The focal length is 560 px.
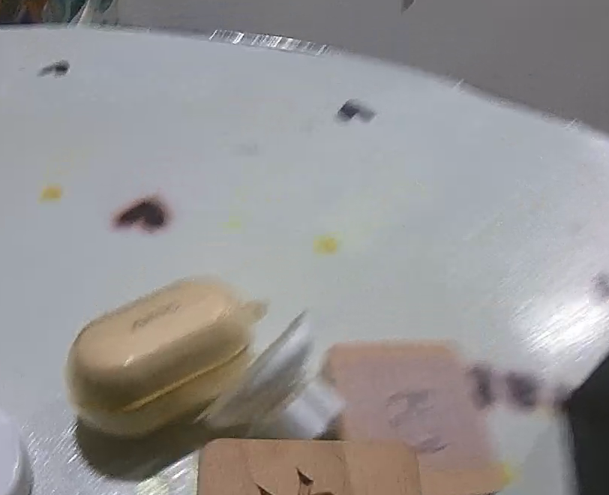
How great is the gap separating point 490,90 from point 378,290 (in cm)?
95.7

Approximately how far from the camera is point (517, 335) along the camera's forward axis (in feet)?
0.936

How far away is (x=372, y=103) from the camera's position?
0.452m

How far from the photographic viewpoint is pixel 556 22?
0.985 meters

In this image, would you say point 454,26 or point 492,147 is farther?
point 454,26

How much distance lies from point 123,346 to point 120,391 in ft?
0.053

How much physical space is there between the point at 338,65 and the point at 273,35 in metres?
0.653

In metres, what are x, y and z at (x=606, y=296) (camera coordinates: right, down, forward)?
(0.196, 0.023, 0.329)

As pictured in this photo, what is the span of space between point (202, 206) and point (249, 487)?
0.724 ft

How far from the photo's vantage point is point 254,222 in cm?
31.5

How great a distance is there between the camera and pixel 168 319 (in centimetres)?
20.1

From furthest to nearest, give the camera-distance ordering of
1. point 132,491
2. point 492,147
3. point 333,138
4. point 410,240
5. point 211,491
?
1. point 492,147
2. point 333,138
3. point 410,240
4. point 132,491
5. point 211,491

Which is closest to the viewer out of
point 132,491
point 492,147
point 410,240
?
point 132,491

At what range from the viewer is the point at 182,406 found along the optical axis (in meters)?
0.194

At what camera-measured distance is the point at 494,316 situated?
0.293m

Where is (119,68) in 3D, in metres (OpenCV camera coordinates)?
(-0.153, -0.159, 0.444)

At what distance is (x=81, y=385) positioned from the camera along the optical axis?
0.603 feet

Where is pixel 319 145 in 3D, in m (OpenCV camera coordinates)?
(0.010, -0.072, 0.389)

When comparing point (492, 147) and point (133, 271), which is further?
point (492, 147)

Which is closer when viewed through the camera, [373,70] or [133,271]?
[133,271]

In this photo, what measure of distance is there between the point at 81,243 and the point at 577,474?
273 mm

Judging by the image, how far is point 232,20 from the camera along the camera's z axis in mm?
1076

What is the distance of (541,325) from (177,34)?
16.32 inches
